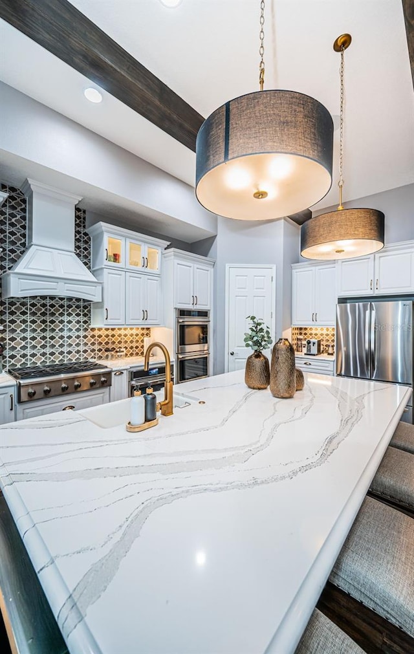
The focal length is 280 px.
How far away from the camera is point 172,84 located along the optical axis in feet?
7.29

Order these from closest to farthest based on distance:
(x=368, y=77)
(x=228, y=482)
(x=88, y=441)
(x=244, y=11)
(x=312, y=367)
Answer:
(x=228, y=482) < (x=88, y=441) < (x=244, y=11) < (x=368, y=77) < (x=312, y=367)

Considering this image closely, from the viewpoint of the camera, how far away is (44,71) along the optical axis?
2014 millimetres

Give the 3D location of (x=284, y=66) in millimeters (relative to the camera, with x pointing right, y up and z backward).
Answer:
(570, 1923, -2053)

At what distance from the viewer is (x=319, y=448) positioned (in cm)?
107

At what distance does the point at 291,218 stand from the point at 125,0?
10.6 ft

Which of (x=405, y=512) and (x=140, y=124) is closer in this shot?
(x=405, y=512)

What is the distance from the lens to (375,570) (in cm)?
84

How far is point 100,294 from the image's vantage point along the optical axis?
314 centimetres

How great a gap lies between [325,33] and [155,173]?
6.48 feet

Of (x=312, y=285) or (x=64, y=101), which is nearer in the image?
(x=64, y=101)

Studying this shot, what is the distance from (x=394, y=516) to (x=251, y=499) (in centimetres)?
68

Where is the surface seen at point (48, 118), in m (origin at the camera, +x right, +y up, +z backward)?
(-1.34, 1.76, -2.35)

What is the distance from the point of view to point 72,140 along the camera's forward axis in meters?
2.51

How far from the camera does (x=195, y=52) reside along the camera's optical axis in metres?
1.94

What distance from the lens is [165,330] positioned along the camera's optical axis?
388cm

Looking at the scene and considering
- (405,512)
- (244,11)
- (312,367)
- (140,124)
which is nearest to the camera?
(405,512)

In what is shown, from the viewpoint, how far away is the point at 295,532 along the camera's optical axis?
651mm

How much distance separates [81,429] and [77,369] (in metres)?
1.69

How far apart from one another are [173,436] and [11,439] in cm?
65

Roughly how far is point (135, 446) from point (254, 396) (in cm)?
92

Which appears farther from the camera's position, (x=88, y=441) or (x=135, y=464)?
(x=88, y=441)

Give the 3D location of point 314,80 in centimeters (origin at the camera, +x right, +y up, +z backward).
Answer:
(84, 192, -216)
